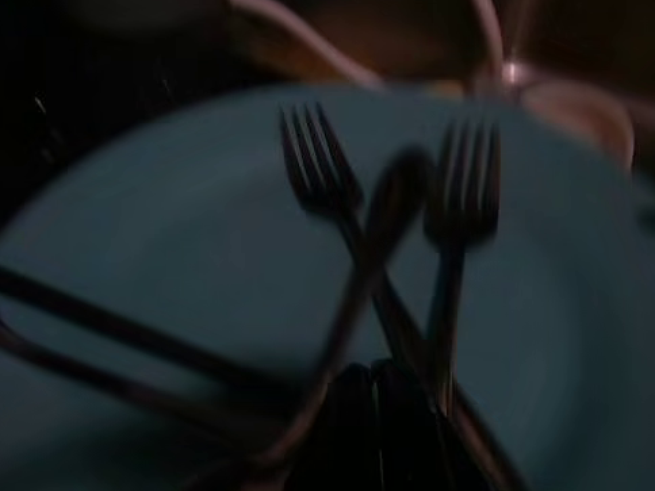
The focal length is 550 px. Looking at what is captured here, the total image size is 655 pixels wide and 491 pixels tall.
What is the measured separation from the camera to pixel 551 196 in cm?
17.9

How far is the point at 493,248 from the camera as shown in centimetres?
16.2

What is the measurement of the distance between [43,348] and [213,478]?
0.062 metres

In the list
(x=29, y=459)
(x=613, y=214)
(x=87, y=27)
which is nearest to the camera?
(x=29, y=459)

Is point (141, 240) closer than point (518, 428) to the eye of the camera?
No

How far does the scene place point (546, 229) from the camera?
0.175 m

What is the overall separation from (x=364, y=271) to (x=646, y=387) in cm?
7.7

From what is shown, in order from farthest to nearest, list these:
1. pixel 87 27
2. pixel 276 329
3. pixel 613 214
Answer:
pixel 87 27
pixel 613 214
pixel 276 329

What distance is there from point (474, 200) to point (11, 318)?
122 mm

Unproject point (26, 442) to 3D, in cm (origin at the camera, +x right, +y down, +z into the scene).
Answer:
(-6.2, 4.1, 11.1)

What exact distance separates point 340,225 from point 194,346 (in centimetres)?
5.3

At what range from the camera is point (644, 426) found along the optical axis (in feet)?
0.423

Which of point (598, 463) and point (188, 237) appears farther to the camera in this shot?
point (188, 237)

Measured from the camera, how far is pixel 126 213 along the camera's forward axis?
0.643 feet

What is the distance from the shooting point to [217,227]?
0.200 metres

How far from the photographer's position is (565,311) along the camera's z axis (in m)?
0.162

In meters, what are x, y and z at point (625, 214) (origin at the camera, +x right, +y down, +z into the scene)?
(0.093, -0.010, 0.171)

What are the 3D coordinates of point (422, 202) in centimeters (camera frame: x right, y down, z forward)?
(2.6, -1.2, 15.2)

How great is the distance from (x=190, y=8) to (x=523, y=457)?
330mm

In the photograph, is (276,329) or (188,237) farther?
(188,237)

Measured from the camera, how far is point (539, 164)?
0.187 metres

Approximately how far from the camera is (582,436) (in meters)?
0.134

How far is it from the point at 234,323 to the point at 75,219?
0.281 ft
